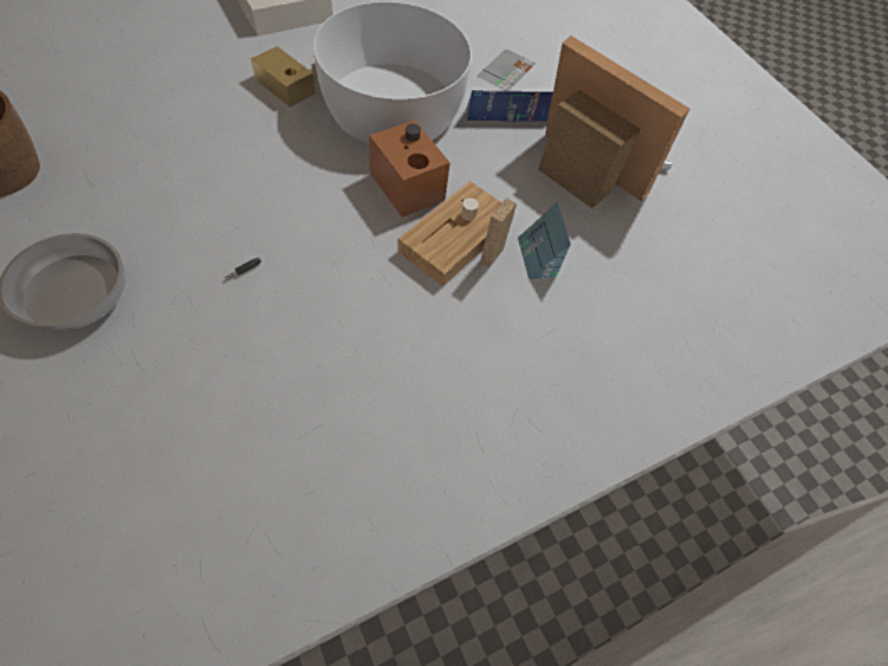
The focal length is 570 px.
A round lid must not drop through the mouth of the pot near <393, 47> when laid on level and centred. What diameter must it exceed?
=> 193 millimeters
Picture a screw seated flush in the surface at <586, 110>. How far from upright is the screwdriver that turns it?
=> 0°
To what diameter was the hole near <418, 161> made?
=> 25 millimeters
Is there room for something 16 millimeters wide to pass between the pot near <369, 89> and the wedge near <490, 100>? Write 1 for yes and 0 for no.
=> 0
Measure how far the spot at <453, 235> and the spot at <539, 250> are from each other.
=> 99 millimeters
